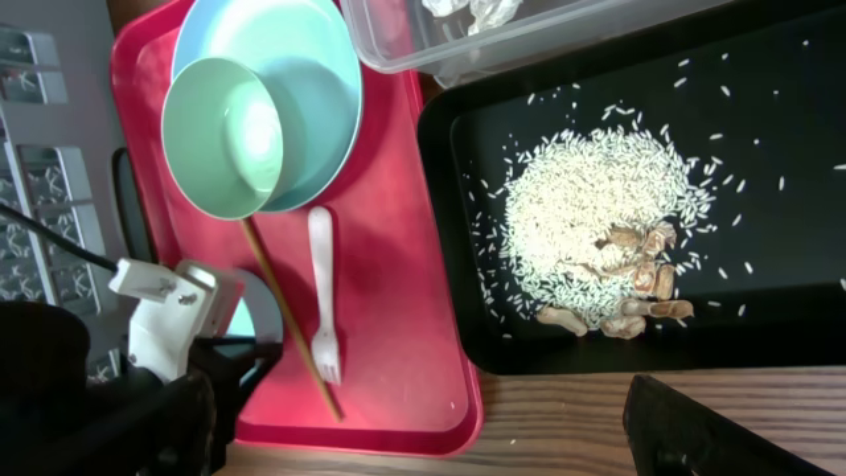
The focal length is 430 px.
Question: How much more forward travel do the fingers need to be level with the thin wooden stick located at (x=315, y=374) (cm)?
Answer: 22.8 cm.

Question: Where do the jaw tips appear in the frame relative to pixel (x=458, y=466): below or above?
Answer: Above.

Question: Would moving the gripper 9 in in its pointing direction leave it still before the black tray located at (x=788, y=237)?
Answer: No.

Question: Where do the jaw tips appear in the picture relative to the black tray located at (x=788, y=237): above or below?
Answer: Below.

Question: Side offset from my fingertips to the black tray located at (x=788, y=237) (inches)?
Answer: 8.2 in to the right.

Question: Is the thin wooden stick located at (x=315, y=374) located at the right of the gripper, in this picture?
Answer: No.

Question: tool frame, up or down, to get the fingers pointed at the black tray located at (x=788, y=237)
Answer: Down.

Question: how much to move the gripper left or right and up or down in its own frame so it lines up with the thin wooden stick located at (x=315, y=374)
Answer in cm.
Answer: 9.5 cm to the left, then 20.3 cm down.

